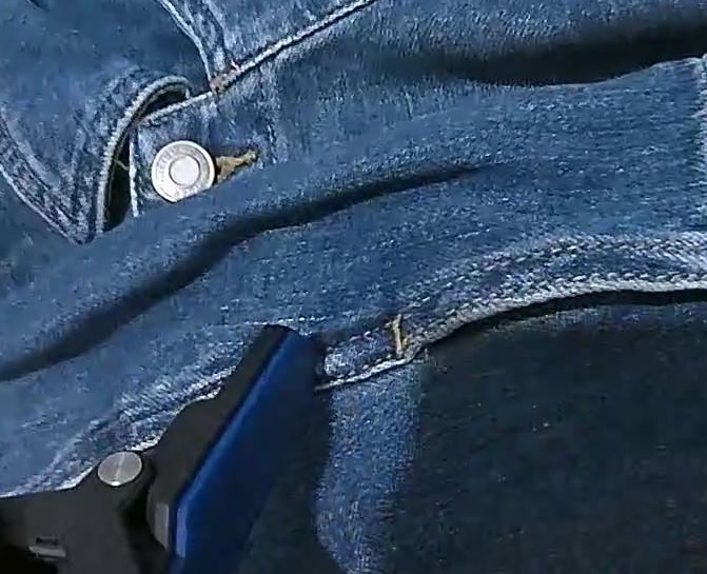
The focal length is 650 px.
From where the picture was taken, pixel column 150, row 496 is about 3.3 inches away.
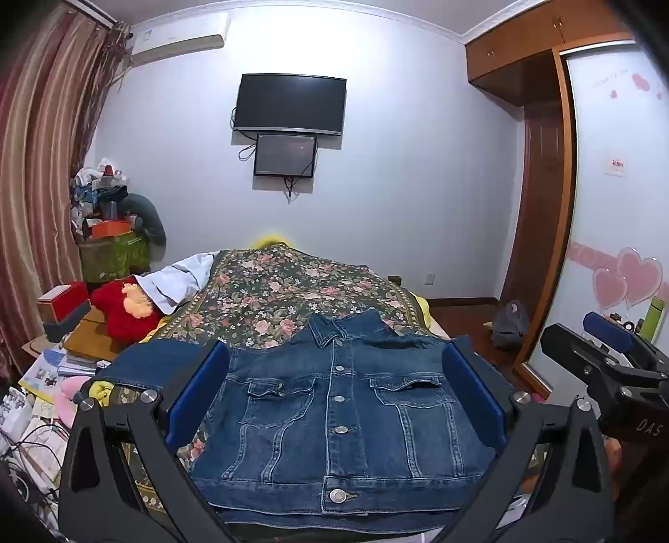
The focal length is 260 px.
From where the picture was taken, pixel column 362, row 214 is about 73.0 inches away.
